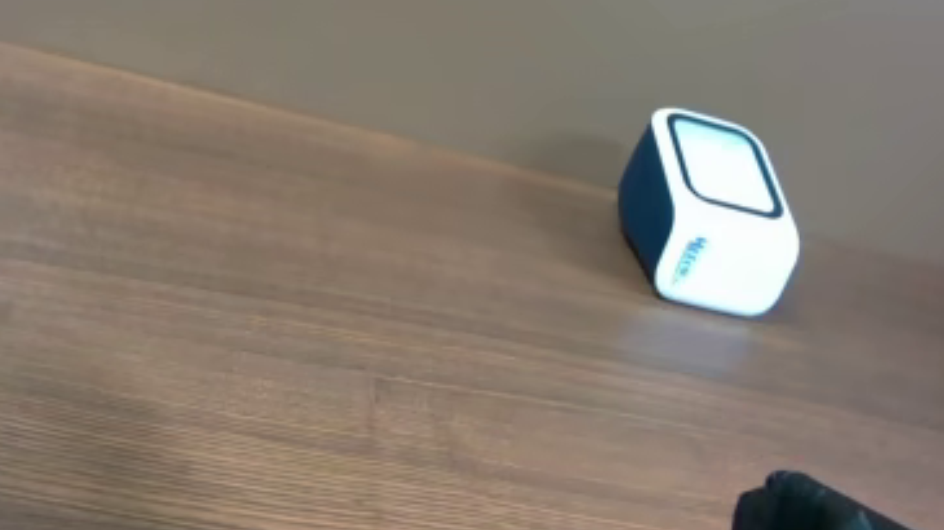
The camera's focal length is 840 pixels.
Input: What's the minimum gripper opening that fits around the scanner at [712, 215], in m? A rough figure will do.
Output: 0.12 m.
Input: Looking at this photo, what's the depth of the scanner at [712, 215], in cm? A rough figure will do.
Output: 51 cm.
